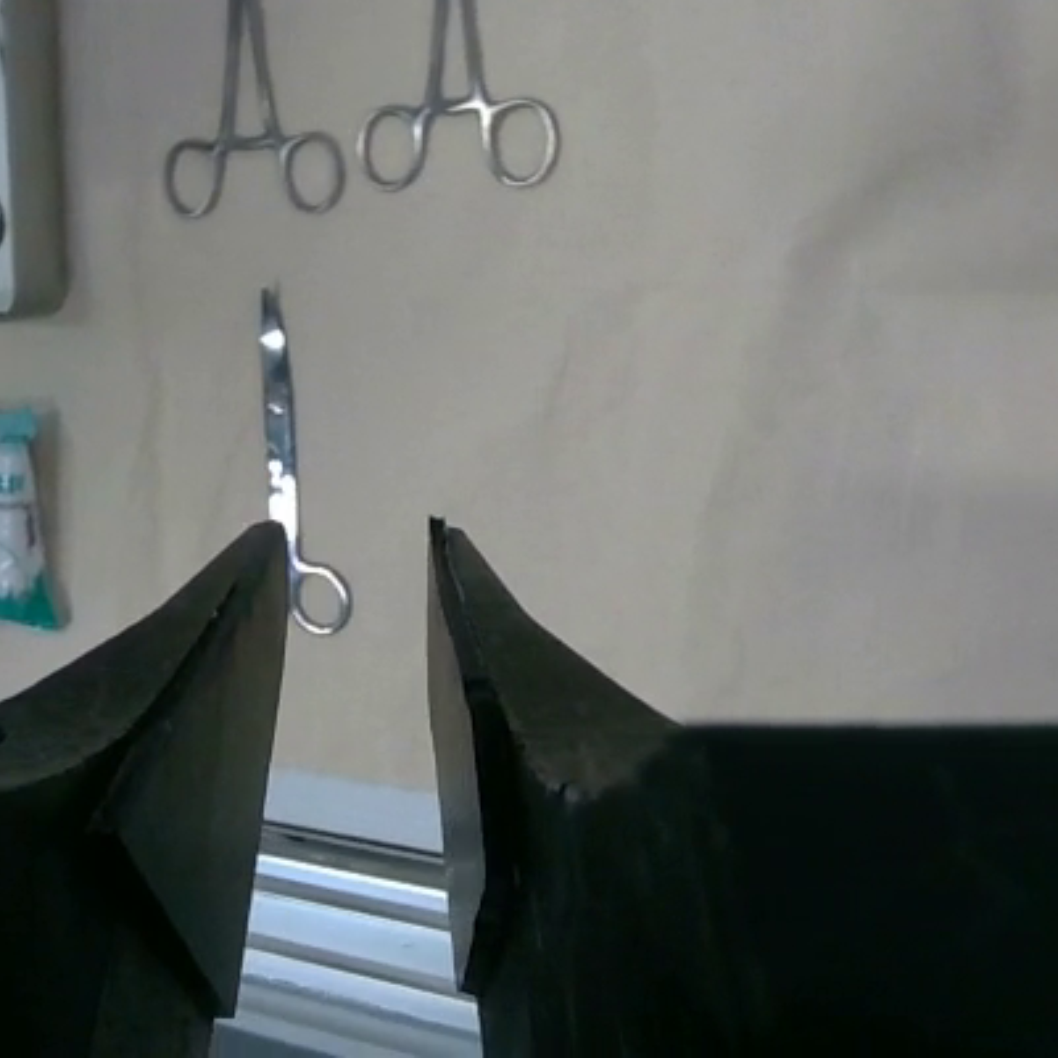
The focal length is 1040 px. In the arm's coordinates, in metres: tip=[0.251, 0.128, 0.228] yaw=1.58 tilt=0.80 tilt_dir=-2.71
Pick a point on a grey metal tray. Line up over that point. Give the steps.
Grey metal tray: at (25, 56)
Spot straight below the gripper: (637, 377)
Gap right in the picture: about -0.237 m
Gap up in the picture: about 0.116 m
Picture right, in the arm's axes = (cos(yaw), sin(yaw)) = (cos(1.58), sin(1.58)) = (-0.009, 1.000)
Picture up, in the arm's axes = (-sin(yaw), cos(yaw)) = (-1.000, -0.009)
Move = gap right * picture right + gap up * picture up = -0.237 * (-0.009, 1.000) + 0.116 * (-1.000, -0.009) = (-0.114, -0.238) m
New position = tip + move = (0.251, 0.128) + (-0.114, -0.238) = (0.137, -0.110) m
Distance to move = sqrt((-0.114)^2 + (-0.238)^2) = 0.264 m
Lined up before moving (within 0.02 m)? 0.264 >= 0.02, so no
